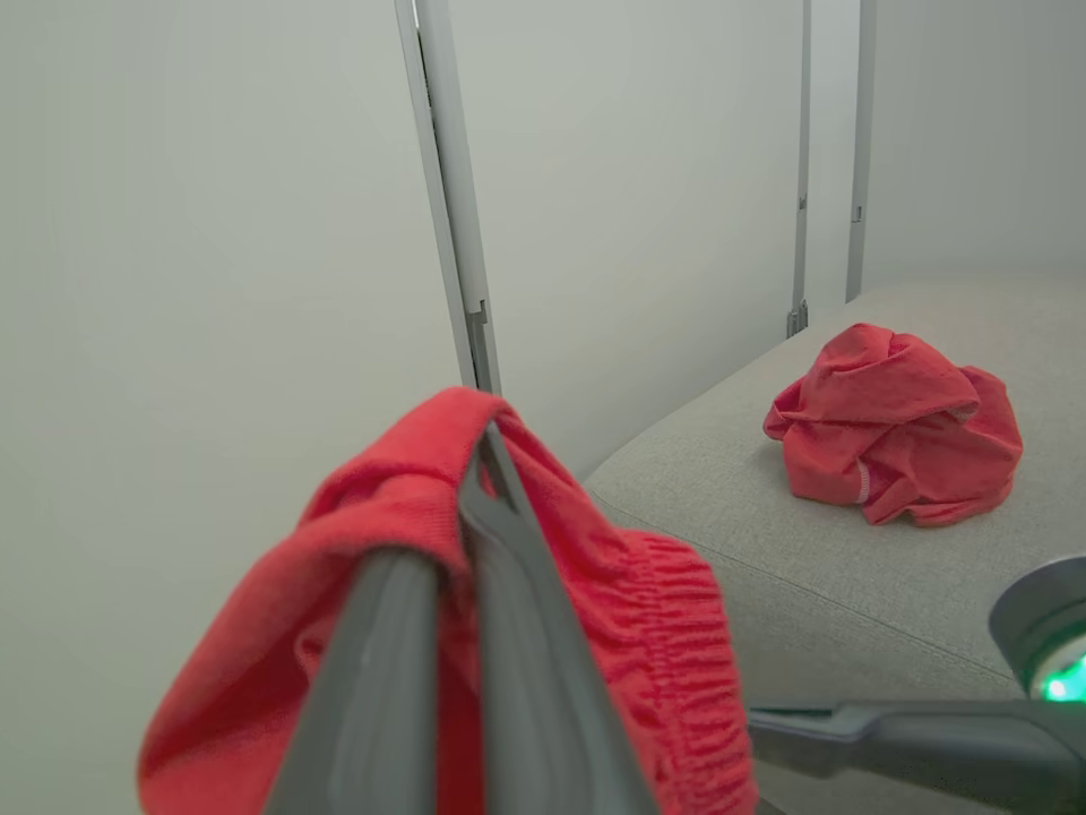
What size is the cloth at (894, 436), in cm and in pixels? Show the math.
Physical span ≈ 14.5 cm
Endpoints: (864, 516), (929, 345)
Apparent span = √((929 - 864)² + (516 - 345)²) = 183 px
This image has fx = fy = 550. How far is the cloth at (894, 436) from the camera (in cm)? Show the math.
Distance from the camera = focal length × physical span / apparent span = 550 × 14.5 / 183 = 43.6 cm
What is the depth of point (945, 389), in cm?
39.1
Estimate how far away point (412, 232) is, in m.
0.693
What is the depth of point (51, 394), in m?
0.473
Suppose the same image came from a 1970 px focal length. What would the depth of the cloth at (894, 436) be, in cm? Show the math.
Distance from the camera = focal length × physical span / apparent span = 1970 × 14.5 / 183 = 156.1 cm
